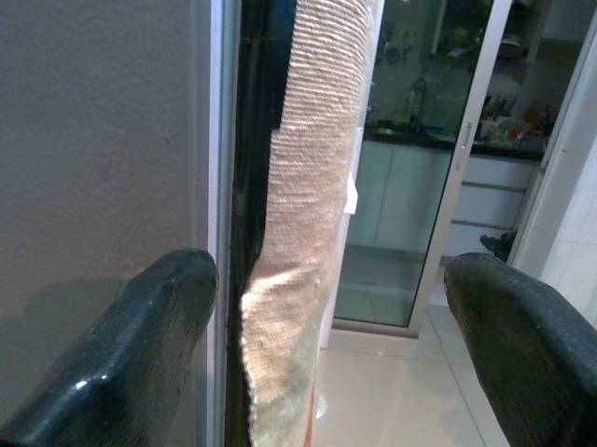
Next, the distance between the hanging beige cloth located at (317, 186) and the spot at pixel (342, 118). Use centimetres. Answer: The 3D distance between the hanging beige cloth located at (317, 186) and the spot at pixel (342, 118) comes to 2.2cm.
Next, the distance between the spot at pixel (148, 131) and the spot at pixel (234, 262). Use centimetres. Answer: The 3D distance between the spot at pixel (148, 131) and the spot at pixel (234, 262) comes to 4.5cm.
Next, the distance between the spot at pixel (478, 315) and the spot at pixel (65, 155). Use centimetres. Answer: The 3D distance between the spot at pixel (478, 315) and the spot at pixel (65, 155) comes to 11.7cm.
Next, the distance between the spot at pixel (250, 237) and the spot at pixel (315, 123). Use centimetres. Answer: The 3D distance between the spot at pixel (250, 237) and the spot at pixel (315, 123) comes to 3.9cm.
